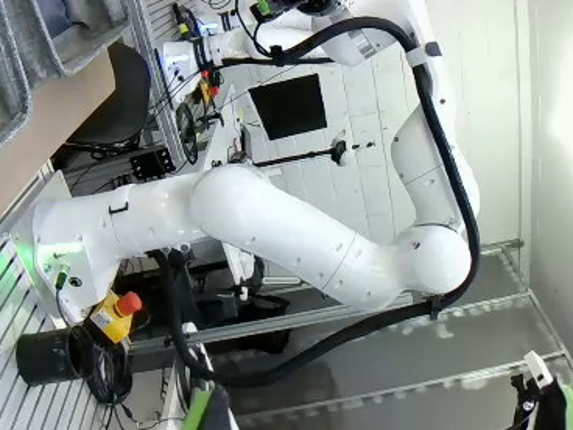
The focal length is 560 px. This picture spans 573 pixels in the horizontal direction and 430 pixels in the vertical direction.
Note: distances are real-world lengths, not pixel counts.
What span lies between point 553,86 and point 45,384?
3023 mm

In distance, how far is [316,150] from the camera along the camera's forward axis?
11.645 ft

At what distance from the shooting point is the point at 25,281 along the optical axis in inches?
33.02

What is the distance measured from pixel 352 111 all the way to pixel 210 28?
4.611 feet

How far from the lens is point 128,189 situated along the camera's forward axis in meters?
0.890

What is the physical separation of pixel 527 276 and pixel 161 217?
3.592 m

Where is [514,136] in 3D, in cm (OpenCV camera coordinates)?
(148.6, -53.5, 349.2)

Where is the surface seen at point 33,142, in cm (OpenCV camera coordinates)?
(-32.3, -9.5, 67.0)

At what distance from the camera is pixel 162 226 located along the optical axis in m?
0.867

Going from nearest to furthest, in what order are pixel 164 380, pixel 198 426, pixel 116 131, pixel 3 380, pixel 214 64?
pixel 198 426, pixel 3 380, pixel 164 380, pixel 116 131, pixel 214 64

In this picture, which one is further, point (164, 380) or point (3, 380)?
point (164, 380)

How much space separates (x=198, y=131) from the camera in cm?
217.7

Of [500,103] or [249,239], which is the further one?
[500,103]

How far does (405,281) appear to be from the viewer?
81.0 cm

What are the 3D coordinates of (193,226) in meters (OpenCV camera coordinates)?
(-0.144, 0.017, 0.870)

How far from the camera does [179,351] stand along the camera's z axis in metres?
1.144

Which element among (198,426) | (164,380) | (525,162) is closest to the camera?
(198,426)

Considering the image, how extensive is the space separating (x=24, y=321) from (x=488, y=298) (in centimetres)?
342.8

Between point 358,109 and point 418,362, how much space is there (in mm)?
1612

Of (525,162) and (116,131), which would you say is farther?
(525,162)

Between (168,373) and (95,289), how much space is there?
31.8 cm

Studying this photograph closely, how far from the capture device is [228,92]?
2628mm

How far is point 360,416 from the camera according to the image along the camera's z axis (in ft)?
10.128
